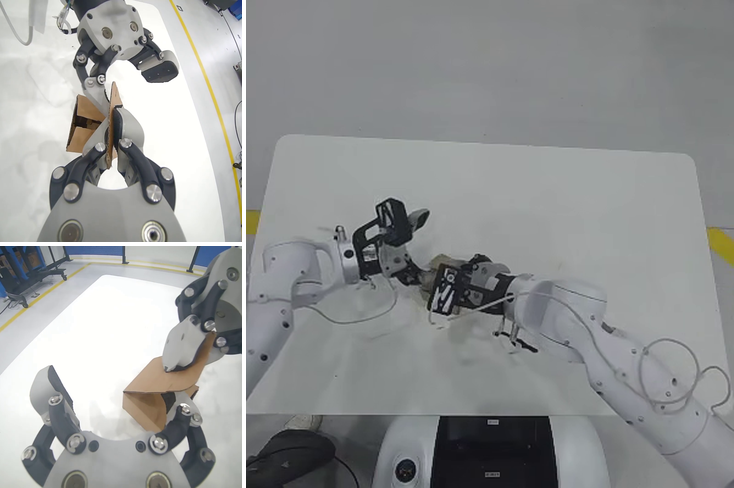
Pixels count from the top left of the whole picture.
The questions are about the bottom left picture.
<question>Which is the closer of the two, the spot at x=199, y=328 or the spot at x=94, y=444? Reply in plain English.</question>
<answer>Looks like the spot at x=94, y=444.</answer>
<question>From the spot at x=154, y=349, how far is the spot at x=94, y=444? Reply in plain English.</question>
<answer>Just about 282 mm.</answer>
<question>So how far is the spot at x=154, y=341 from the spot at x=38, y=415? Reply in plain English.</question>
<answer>327 mm or so.</answer>
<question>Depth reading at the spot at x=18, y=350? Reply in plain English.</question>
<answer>It's roughly 1120 mm from the lens.</answer>
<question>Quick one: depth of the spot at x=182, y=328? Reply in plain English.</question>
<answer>Roughly 97 mm.</answer>
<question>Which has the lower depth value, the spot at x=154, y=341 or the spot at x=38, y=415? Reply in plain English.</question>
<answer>The closer one is the spot at x=38, y=415.</answer>
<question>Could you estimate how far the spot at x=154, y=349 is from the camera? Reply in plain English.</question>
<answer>The depth is 301 mm.</answer>
